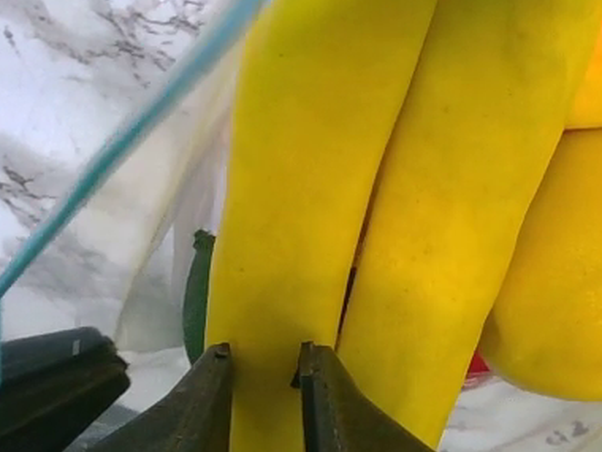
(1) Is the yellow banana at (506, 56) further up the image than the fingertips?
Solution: Yes
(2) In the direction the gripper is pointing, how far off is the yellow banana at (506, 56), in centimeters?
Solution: 2.9cm
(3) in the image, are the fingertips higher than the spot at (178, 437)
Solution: Yes
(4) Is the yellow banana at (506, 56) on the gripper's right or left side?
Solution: Right
